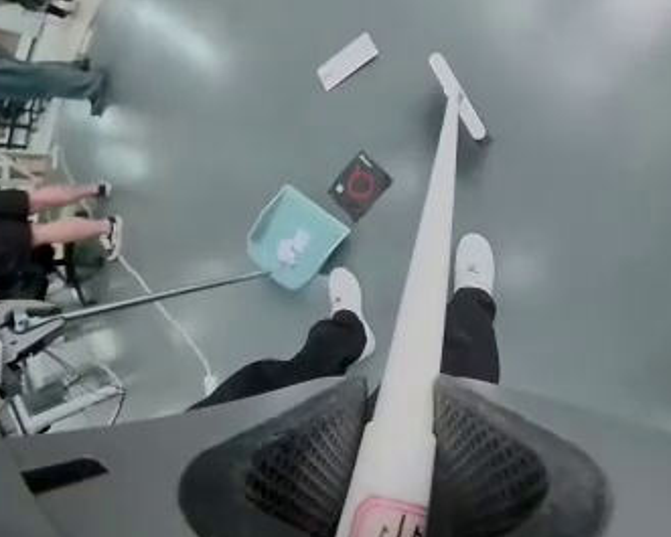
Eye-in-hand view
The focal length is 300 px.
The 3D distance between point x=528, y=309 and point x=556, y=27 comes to 0.813 m.
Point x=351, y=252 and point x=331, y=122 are 0.425 m apart.
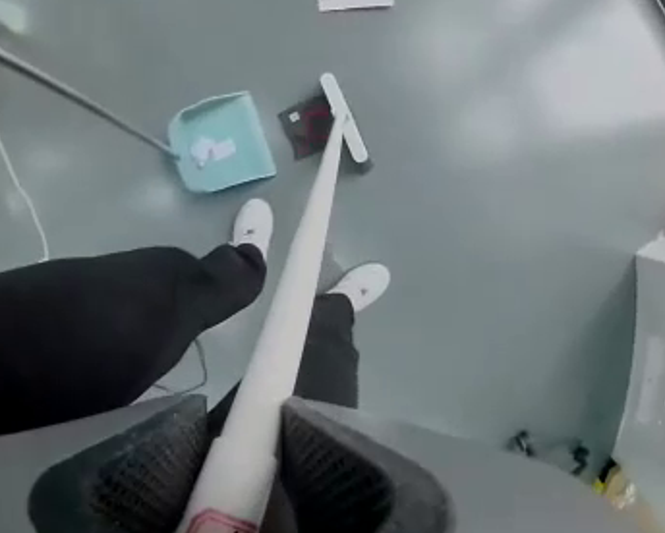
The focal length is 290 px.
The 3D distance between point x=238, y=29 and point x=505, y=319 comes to 1.194 m.
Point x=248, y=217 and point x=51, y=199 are 0.839 m apart.
